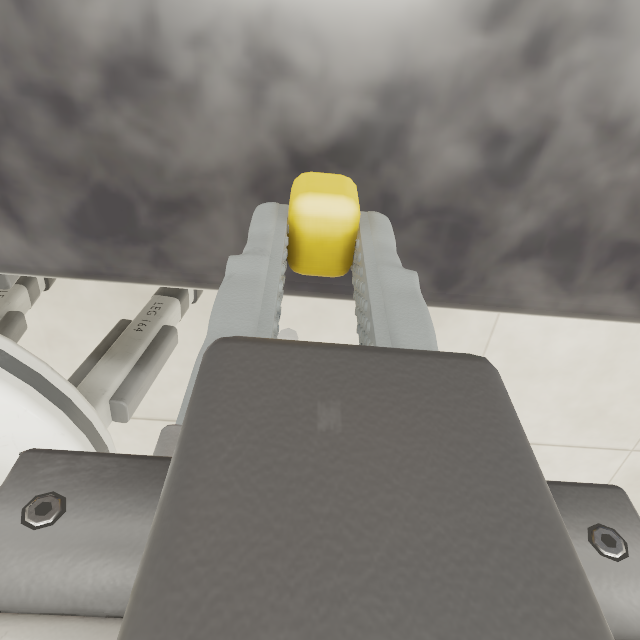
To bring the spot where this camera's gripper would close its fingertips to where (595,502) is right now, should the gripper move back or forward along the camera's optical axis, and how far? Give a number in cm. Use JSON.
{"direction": "back", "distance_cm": 10.2}

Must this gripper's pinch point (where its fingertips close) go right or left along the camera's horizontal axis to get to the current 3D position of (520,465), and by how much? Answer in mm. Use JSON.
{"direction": "right", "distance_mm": 16}

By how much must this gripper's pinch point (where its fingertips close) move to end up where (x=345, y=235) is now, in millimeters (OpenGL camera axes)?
(7, -5, 18)

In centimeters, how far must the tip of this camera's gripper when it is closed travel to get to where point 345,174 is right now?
11.2

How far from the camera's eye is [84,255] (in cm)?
29.6

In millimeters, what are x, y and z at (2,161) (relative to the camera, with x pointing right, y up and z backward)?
(-170, 85, -262)

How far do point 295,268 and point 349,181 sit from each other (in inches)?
1.30

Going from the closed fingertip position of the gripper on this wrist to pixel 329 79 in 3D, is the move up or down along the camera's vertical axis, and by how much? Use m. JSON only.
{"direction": "up", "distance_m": 0.087}

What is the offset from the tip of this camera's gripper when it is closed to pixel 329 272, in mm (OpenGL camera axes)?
(3, -15, 10)

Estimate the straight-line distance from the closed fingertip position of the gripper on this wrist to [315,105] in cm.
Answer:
11.1

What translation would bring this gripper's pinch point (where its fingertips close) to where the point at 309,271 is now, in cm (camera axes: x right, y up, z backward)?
(-0.4, -1.5, 1.0)

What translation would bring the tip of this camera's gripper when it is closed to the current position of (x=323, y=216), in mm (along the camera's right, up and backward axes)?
(1, 0, 22)

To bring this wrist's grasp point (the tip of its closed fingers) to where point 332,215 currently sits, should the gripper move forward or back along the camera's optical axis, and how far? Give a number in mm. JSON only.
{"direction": "back", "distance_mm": 22}

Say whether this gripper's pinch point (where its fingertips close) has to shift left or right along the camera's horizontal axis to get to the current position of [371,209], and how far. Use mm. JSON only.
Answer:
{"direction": "right", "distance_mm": 29}

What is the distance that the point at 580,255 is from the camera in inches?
11.63

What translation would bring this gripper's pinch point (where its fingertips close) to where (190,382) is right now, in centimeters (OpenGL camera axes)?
(-2.4, -4.2, 7.6)

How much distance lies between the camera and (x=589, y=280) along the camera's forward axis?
306mm

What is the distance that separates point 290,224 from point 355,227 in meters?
0.020

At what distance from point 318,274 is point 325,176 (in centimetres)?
3.1

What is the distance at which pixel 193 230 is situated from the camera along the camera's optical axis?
0.938ft
